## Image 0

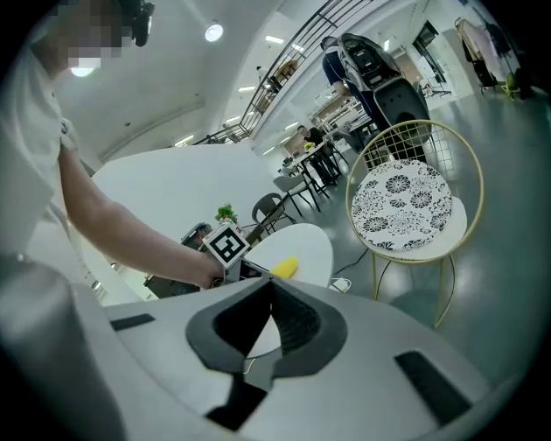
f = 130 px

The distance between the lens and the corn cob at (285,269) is 0.34 meters.
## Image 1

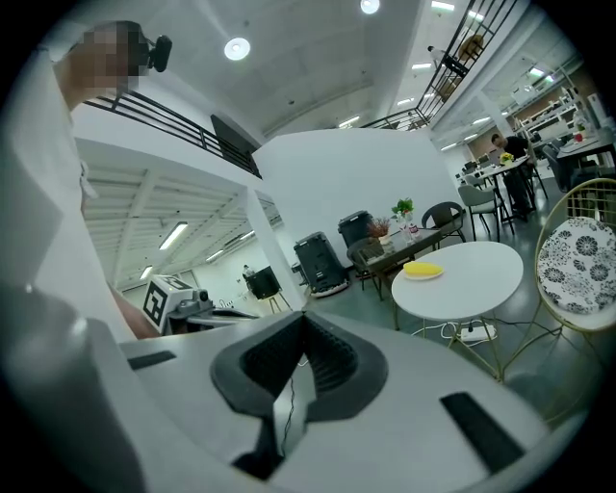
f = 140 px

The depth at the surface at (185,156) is 1.31 meters.
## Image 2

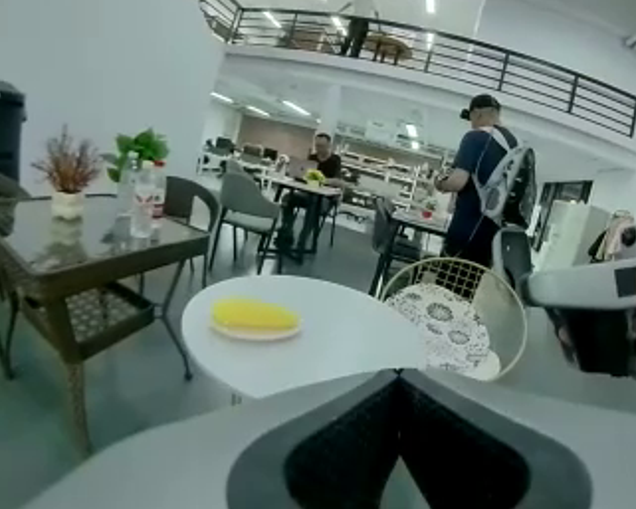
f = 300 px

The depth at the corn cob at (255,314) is 0.57 meters.
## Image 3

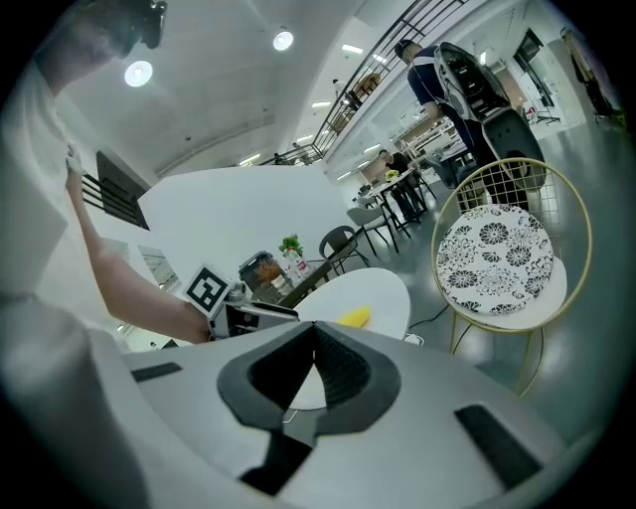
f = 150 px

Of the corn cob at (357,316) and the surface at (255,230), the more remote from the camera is the surface at (255,230).
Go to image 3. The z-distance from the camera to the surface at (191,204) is 2.36 meters.
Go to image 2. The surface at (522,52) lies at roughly 3.35 meters from the camera.
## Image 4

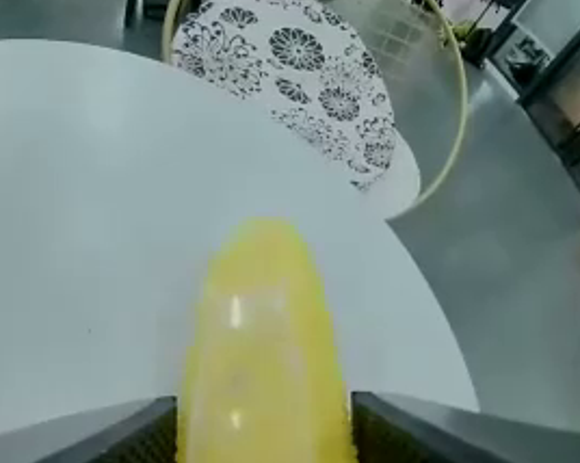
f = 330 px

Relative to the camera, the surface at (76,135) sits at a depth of 0.15 meters.
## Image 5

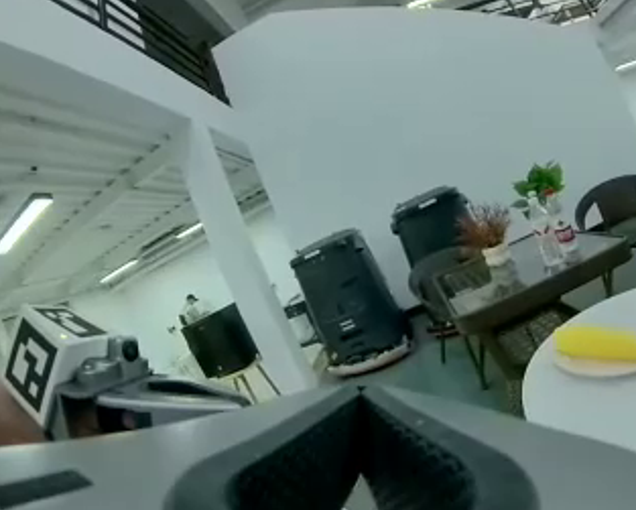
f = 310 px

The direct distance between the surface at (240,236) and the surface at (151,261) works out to 3.47 meters.
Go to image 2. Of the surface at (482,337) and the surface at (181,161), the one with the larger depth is the surface at (181,161).
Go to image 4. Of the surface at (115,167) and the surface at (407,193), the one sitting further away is the surface at (407,193).
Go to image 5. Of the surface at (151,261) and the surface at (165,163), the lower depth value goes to the surface at (165,163).
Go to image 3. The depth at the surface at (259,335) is 0.08 meters.
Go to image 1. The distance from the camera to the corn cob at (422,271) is 0.49 meters.
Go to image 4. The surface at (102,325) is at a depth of 0.12 meters.
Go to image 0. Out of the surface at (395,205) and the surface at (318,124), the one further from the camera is the surface at (318,124).
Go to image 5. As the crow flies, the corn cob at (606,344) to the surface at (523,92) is 3.00 meters.
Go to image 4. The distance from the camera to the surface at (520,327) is 1.36 meters.
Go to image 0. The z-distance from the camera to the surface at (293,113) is 3.53 meters.
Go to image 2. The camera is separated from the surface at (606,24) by 2.50 meters.
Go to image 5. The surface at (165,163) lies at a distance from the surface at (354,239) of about 2.11 meters.
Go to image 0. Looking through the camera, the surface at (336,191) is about 2.12 meters away.
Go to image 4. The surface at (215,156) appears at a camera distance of 0.18 meters.
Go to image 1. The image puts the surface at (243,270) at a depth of 4.90 meters.
